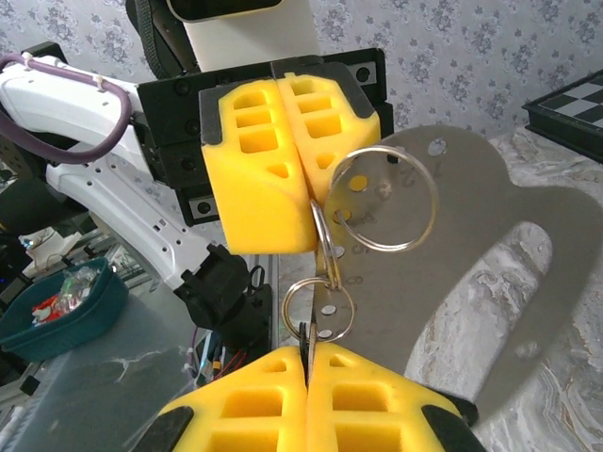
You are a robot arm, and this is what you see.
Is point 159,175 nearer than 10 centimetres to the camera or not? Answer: no
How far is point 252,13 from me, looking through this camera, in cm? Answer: 13.6 centimetres
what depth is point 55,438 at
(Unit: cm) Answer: 55.0 centimetres
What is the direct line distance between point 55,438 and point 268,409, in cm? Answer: 66.6 centimetres
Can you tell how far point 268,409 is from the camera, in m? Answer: 0.072 metres
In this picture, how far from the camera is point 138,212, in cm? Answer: 42.9 centimetres
